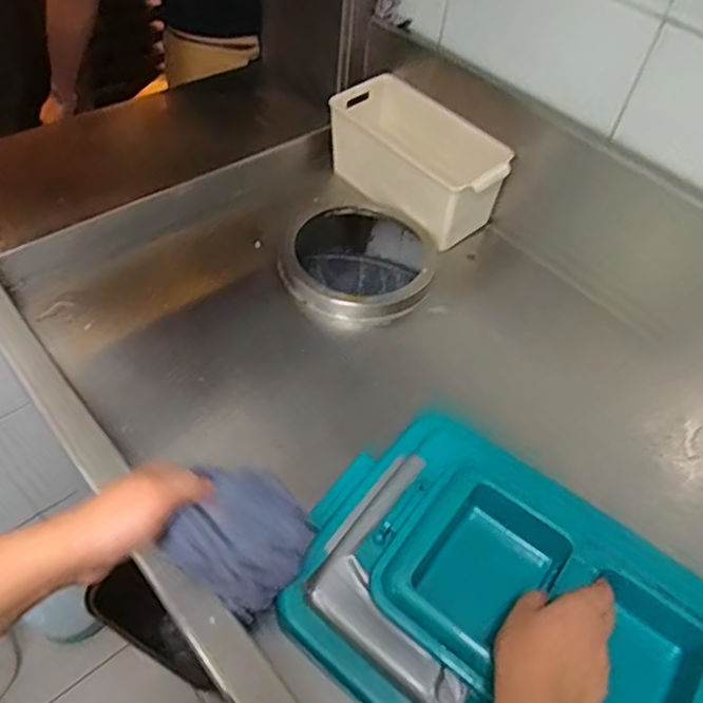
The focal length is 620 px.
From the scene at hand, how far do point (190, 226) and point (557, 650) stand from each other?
719 mm

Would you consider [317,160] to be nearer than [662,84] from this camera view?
No

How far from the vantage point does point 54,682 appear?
131.0cm

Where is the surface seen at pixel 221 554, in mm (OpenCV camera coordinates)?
(-103, 160, 486)

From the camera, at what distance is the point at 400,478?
0.627 m

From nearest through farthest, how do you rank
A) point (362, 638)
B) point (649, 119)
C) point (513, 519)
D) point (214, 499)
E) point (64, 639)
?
point (214, 499) < point (362, 638) < point (513, 519) < point (649, 119) < point (64, 639)

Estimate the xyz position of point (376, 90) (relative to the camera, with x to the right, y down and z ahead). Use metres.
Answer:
(0.040, -0.417, 0.985)

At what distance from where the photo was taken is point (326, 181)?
1033 mm

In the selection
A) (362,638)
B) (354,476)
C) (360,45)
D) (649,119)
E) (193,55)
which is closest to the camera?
(362,638)

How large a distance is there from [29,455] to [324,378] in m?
0.592

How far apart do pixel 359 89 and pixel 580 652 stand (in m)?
0.836

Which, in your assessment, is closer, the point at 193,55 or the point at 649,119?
the point at 649,119

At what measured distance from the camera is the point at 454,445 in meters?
0.657

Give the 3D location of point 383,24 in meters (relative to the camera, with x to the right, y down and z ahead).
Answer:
(0.050, -0.505, 0.953)

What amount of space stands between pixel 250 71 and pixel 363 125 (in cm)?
31.5

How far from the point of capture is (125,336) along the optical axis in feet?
2.521

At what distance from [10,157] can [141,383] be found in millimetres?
454

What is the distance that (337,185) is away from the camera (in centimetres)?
103.2

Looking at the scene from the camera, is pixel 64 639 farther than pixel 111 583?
Yes

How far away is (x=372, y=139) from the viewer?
100.4 centimetres

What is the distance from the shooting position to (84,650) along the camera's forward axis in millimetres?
1343

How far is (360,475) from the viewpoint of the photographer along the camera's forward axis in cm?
65.5

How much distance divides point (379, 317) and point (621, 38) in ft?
1.428
